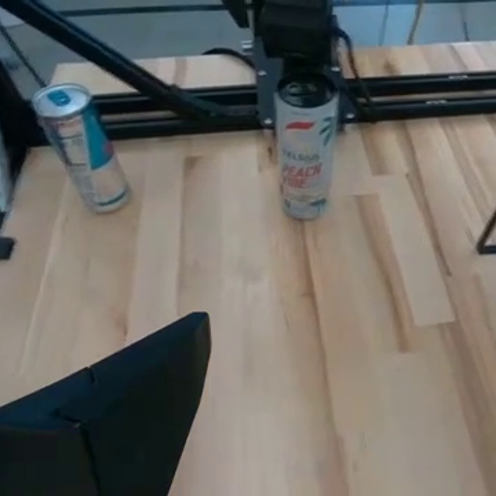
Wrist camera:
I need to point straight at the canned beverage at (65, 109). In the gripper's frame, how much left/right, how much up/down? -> 24.1 cm left; 3.4 cm up
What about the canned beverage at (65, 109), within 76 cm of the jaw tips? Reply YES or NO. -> YES
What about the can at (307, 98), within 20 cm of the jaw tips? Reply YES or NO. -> NO
